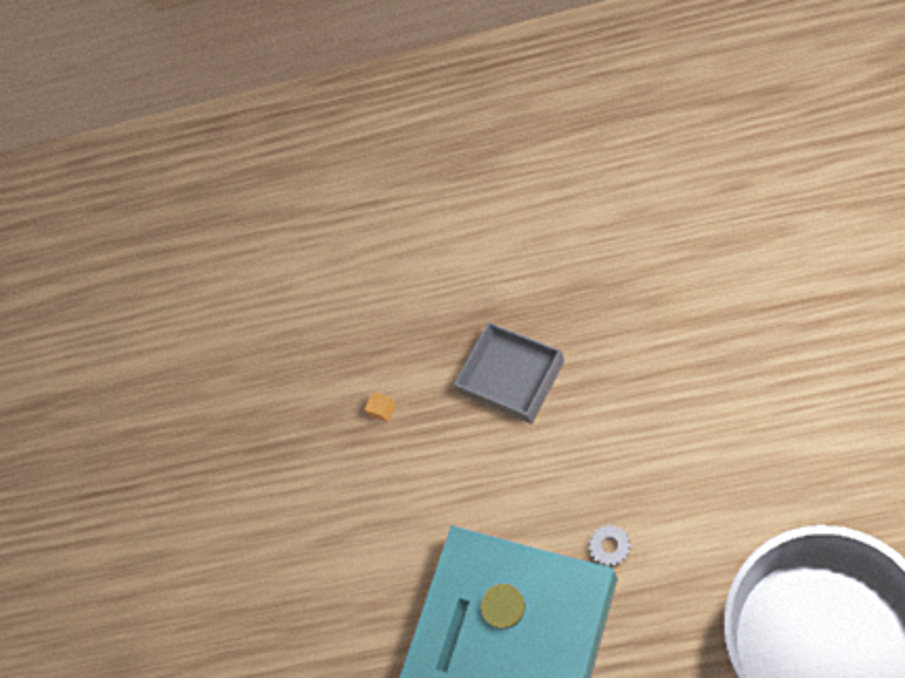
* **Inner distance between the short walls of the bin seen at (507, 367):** 7 centimetres
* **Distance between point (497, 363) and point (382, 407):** 11 centimetres
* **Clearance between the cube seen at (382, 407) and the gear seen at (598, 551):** 21 centimetres
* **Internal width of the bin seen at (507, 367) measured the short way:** 6 centimetres
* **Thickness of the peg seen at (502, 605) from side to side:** 3 centimetres
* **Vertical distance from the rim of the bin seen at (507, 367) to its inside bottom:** 2 centimetres
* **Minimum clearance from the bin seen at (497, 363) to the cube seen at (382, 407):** 6 centimetres
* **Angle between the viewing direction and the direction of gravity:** 29°
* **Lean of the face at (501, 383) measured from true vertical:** 90°
